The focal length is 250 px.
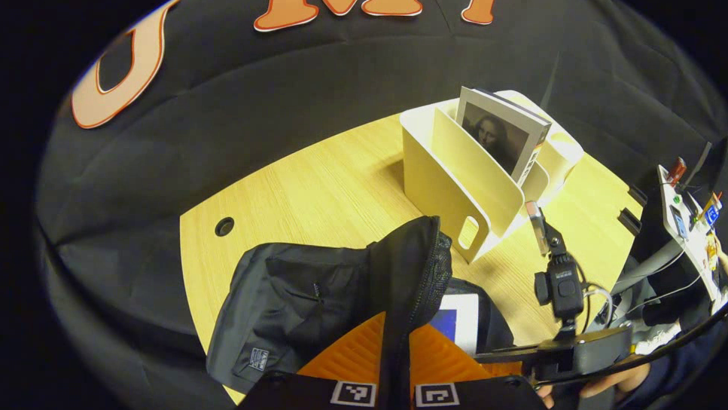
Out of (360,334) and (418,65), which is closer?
(360,334)

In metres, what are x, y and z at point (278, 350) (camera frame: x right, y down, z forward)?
(-0.124, 0.216, 0.254)

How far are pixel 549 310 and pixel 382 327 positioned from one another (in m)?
0.383

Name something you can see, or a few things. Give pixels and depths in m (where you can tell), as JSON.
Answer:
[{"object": "blue-and-white book", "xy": [459, 319]}, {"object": "bag", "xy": [289, 311], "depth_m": 0.295}, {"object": "shelf", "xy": [470, 175], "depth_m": 0.393}, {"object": "table", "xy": [305, 191], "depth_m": 0.537}]

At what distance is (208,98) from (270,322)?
1.562 feet

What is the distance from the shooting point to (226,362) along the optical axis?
0.225m

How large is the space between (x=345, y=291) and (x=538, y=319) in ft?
1.086

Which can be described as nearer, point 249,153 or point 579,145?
point 579,145

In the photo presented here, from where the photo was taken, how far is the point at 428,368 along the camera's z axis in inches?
2.92

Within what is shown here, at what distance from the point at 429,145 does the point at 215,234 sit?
522 mm

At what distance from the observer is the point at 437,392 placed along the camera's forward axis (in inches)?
2.13

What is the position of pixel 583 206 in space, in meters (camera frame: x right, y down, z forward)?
(0.548, -0.014, 0.421)

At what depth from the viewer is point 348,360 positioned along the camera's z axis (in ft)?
0.269

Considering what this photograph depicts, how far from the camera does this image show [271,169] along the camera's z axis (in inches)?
23.88

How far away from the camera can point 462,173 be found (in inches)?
16.25

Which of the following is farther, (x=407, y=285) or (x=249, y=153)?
(x=249, y=153)

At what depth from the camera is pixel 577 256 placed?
1.127 ft

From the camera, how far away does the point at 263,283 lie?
327 millimetres
